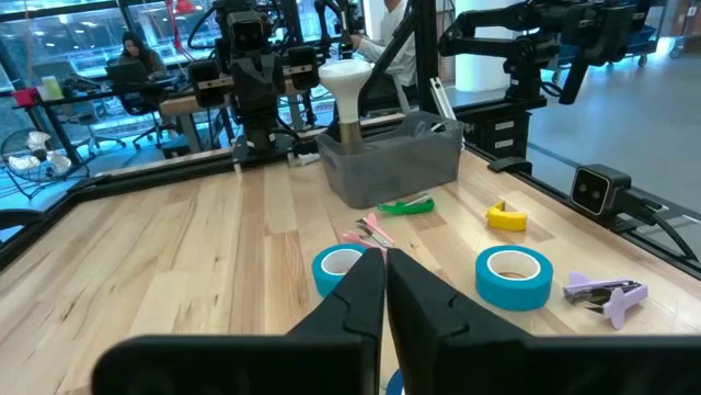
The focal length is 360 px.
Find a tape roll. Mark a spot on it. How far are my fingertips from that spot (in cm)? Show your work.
Where the fingertips would meet: pixel (385, 263), depth ≈ 11.0 cm
Tape roll: pixel (515, 269), depth ≈ 31.4 cm
Forward = object depth − fingertip depth = 31.4 − 11.0 = 20.4 cm
Right of the fingertips ≈ 13.4 cm
Down from the fingertips ≈ 4.2 cm
Total distance = √(forward² + right² + down²) = √(20.4² + 13.4² + 4.2²) = 24.8 cm
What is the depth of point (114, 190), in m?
0.69
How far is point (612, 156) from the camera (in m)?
2.46
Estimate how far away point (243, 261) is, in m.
0.42
